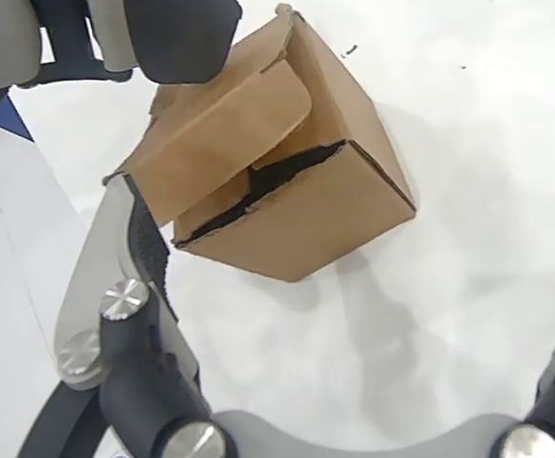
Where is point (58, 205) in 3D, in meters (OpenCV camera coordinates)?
(-0.701, -0.079, 1.618)

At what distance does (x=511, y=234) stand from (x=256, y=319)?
134 millimetres

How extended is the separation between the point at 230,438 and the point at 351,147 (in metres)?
0.124

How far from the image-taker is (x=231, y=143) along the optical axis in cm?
15.8

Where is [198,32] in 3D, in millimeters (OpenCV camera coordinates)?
(-30, -75, 174)

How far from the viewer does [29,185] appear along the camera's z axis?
175.9cm

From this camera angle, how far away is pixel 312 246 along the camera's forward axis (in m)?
0.218

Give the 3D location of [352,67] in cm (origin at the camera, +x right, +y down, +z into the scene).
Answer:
(4.8, -9.8, 26.7)

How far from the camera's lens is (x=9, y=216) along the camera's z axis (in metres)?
1.752

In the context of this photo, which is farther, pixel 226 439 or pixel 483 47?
pixel 483 47

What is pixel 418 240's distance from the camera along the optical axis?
214 mm

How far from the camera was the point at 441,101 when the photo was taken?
22.7 cm

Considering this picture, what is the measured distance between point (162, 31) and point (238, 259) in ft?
0.329

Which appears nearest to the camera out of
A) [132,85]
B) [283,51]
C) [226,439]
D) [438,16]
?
[226,439]

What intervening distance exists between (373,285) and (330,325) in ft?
0.092

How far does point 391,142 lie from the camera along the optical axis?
23.6 cm

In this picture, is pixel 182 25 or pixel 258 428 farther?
pixel 182 25

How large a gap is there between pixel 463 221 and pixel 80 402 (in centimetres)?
17.0

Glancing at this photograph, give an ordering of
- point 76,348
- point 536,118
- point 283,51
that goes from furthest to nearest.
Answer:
point 536,118
point 283,51
point 76,348

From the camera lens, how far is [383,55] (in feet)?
0.840

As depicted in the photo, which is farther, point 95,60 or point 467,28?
point 467,28

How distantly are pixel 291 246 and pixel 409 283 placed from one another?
5.7 cm

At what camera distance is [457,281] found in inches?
7.84
